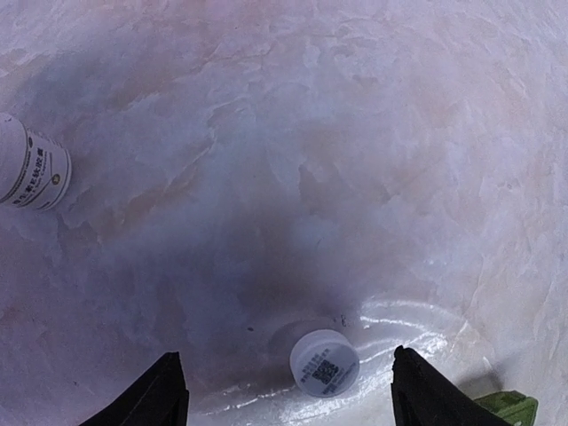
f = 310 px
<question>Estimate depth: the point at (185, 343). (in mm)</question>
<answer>roughly 115 mm</answer>
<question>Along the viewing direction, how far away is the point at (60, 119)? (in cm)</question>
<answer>roughly 12.0 cm</answer>
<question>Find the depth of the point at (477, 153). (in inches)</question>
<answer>roughly 5.2 in</answer>
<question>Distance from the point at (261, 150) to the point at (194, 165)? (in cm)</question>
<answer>roughly 2.8 cm</answer>
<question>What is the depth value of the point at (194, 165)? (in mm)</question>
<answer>roughly 123 mm</answer>
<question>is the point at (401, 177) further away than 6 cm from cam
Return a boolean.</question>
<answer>true</answer>
